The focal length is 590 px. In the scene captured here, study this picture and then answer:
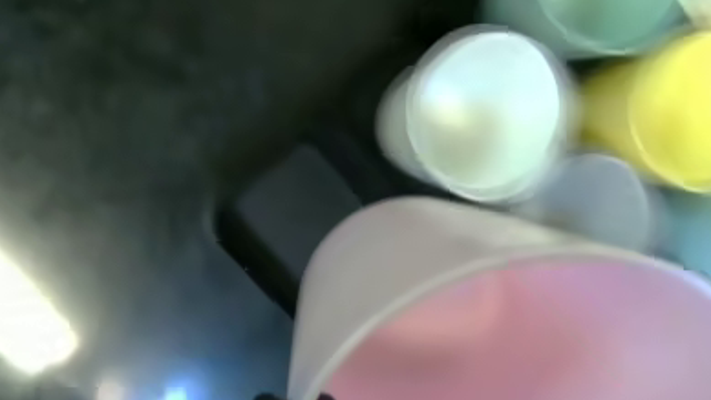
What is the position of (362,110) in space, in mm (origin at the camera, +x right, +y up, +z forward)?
(3, 53, 364)

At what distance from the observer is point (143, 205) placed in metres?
0.324

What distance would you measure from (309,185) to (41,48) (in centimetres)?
16.8

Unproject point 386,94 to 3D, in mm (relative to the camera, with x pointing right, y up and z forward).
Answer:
(17, 63, 368)

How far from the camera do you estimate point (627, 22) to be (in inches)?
13.56

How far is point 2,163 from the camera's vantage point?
300 mm

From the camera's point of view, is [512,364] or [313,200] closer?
[512,364]

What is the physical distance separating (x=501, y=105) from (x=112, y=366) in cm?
25.3

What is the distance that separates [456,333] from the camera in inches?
6.54

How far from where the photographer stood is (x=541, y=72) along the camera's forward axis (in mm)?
296

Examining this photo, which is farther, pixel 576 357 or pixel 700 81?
pixel 700 81

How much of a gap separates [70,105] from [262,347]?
0.178m

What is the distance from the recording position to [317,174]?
35.6 centimetres

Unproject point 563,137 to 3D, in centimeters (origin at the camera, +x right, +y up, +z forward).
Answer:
(9.6, 2.8, 30.0)

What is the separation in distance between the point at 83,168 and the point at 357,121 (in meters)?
0.161

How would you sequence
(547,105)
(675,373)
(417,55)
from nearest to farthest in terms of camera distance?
(675,373), (547,105), (417,55)

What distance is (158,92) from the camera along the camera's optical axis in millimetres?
326

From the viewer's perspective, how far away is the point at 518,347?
6.17 inches

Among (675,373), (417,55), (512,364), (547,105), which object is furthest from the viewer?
(417,55)

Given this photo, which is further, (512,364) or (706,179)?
(706,179)

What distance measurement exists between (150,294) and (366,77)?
0.181m

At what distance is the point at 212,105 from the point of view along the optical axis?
336mm

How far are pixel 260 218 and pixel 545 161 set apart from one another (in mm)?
155
